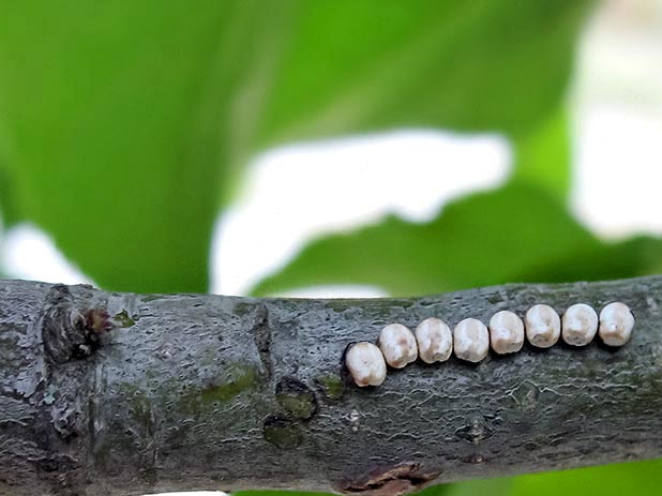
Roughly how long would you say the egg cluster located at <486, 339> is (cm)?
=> 1.5 centimeters
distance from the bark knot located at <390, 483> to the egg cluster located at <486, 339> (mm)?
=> 9 millimeters
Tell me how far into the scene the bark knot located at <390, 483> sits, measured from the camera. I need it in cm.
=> 8.3 centimeters
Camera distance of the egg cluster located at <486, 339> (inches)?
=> 3.3 inches
